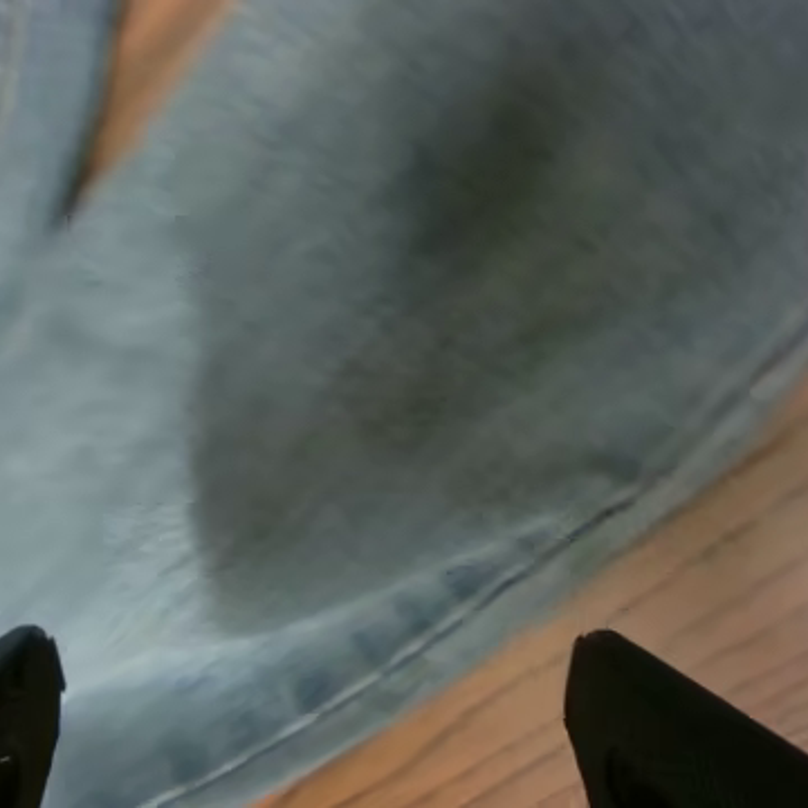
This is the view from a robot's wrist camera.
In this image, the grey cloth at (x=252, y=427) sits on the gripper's left.
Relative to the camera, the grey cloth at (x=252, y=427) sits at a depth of 16.5 cm.
